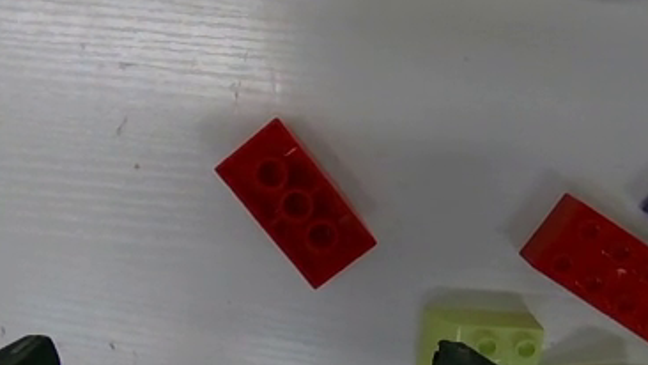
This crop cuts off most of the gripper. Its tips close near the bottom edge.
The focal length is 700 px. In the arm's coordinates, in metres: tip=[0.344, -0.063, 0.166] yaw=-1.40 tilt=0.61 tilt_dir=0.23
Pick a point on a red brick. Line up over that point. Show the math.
Red brick: at (294, 201)
Spot straight below the gripper: (261, 230)
Gap right in the image ≈ 0.013 m
Gap up in the image ≈ 0.012 m
Image right, in the arm's axes = (cos(yaw), sin(yaw)) = (cos(-1.40), sin(-1.40)) = (0.170, -0.985)
Image up, in the arm's axes = (-sin(yaw), cos(yaw)) = (0.985, 0.170)
Move = gap right × image right + gap up × image up = 0.013 × (0.170, -0.985) + 0.012 × (0.985, 0.170) = (0.014, -0.011) m
Target = tip + move = (0.344, -0.063) + (0.014, -0.011) = (0.358, -0.074) m
Distance to move = √(0.014² + (-0.011)²) = 0.018 m
Lined up before the move (within 0.02 m)? 0.018 < 0.02, so yes
